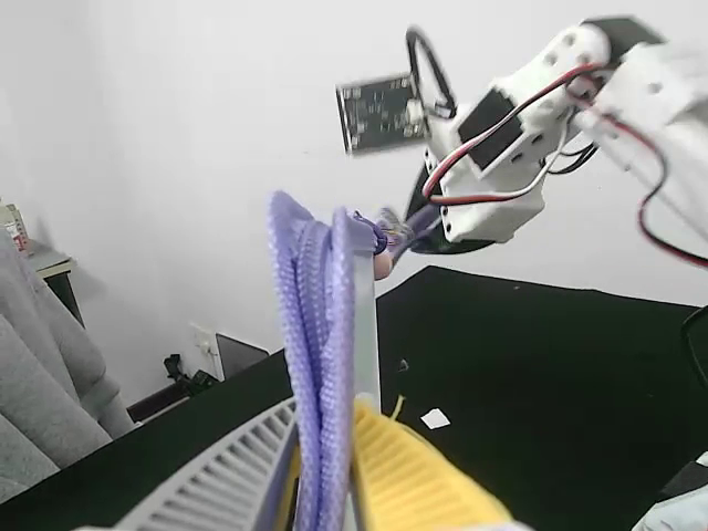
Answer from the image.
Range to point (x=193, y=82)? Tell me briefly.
Around 134.7cm.
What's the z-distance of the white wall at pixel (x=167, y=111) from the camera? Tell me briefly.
I'd say 148.7cm.
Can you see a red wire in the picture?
Yes, there is one.
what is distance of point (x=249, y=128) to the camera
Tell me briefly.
About 125.7cm.
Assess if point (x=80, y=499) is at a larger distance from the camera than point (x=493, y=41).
no
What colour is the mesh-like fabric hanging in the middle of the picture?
Light purple
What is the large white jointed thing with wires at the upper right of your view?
A robot arm
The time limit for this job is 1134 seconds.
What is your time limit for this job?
1134 seconds
